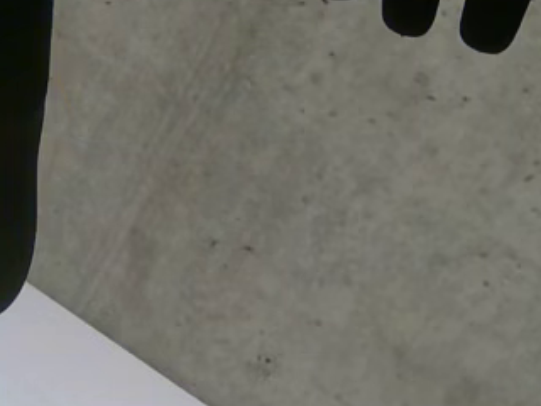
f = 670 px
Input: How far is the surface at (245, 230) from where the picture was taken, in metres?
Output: 0.697
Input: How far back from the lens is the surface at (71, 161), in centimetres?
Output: 75.3
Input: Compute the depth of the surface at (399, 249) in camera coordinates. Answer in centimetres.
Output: 65.3
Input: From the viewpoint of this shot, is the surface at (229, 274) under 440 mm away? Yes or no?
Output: no
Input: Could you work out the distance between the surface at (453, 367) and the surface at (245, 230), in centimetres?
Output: 25.0
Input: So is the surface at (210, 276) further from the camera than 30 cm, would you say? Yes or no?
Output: yes
